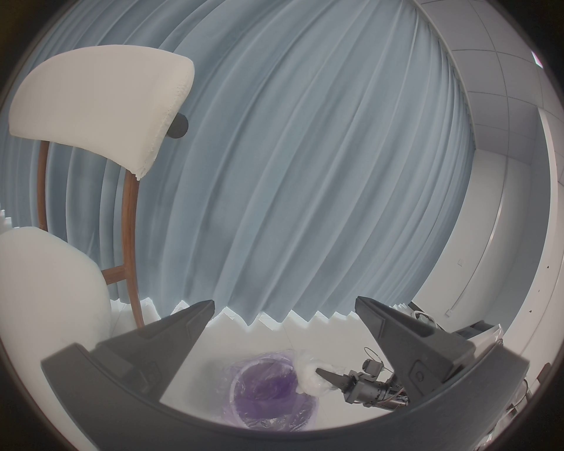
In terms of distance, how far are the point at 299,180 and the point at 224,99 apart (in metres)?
0.343

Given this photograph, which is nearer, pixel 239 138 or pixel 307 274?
pixel 239 138

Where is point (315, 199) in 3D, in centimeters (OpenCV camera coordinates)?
(11.5, -9.0, 50.8)

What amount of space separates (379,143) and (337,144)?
22.2cm

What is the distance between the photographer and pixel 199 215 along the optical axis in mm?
466

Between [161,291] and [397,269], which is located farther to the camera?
[397,269]

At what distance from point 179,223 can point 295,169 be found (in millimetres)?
417

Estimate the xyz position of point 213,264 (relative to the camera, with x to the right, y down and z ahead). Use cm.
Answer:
(-25.1, 14.3, 52.6)

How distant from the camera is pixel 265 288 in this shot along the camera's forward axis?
2.000 ft

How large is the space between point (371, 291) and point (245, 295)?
0.927 metres

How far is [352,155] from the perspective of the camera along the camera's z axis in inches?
21.32

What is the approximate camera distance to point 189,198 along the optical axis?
1.299 ft

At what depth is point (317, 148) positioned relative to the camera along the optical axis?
481 millimetres

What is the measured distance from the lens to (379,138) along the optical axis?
0.504 m

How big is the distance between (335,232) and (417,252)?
112.3 centimetres

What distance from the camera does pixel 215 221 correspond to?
48.7cm

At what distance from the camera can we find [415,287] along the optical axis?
1.459 metres

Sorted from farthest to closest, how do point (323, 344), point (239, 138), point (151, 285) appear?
point (323, 344) → point (151, 285) → point (239, 138)

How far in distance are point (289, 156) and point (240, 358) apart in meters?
0.832

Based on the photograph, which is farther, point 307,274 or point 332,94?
point 307,274

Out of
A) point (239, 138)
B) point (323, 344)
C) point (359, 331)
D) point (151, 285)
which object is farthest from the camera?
point (359, 331)

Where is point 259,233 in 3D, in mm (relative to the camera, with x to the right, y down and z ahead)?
(-86, 30, 584)

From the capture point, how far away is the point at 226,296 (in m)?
0.651
